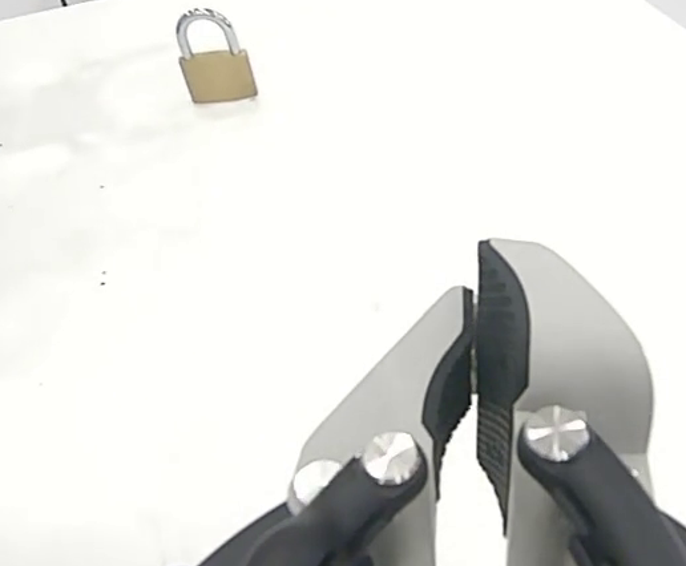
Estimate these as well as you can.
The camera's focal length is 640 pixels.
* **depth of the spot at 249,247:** 351mm
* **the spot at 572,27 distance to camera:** 475mm
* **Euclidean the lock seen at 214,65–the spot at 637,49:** 305mm
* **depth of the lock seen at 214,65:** 444mm
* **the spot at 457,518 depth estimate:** 230mm
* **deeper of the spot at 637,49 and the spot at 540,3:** the spot at 540,3
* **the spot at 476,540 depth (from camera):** 223mm
